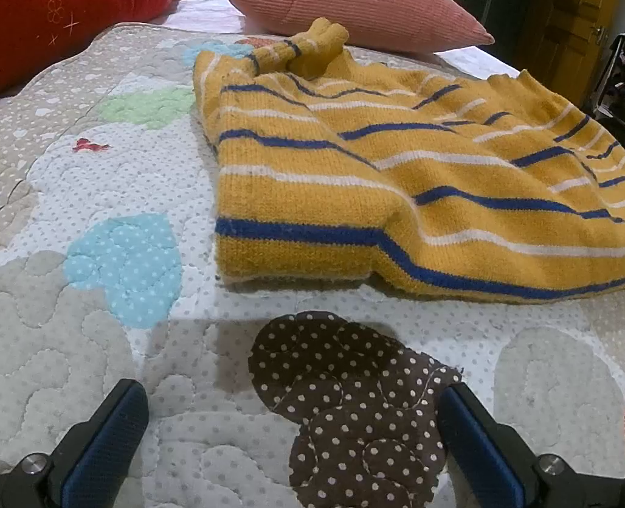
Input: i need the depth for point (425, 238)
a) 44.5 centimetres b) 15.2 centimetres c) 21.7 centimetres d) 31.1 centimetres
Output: b)
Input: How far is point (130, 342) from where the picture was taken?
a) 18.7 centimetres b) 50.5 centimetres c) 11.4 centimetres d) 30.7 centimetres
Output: c)
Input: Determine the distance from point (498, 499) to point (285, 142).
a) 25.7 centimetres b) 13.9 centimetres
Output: b)
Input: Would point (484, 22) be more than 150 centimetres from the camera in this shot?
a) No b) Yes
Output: b)
